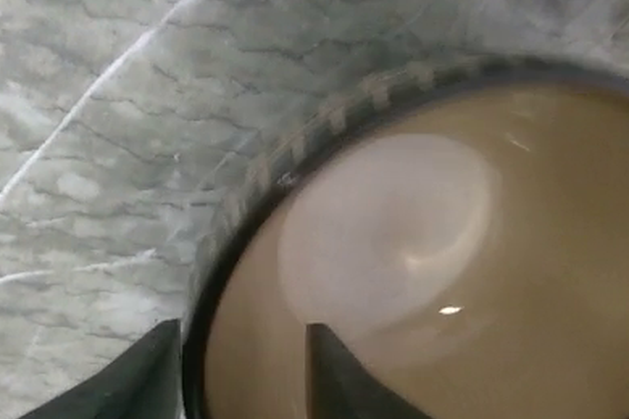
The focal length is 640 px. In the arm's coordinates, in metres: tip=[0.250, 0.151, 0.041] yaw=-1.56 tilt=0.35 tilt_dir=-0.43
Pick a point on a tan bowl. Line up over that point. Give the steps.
Tan bowl: at (512, 229)
Going straight down, the gripper lands at: (240, 336)
Offset right in the picture ≈ 0.073 m
Offset up in the picture ≈ 0.013 m
Picture right, in the arm's axes = (cos(yaw), sin(yaw)) = (cos(-1.56), sin(-1.56)) = (0.011, -1.000)
Picture up, in the arm's axes = (-sin(yaw), cos(yaw)) = (1.000, 0.011)
Move = offset right × picture right + offset up × picture up = 0.073 × (0.011, -1.000) + 0.013 × (1.000, 0.011) = (0.014, -0.073) m
Goal = tip + move = (0.250, 0.151) + (0.014, -0.073) = (0.264, 0.078) m
Distance to move = √(0.014² + (-0.073)²) = 0.074 m
Lined up already (within 0.02 m)? 0.074 ≥ 0.02, so no
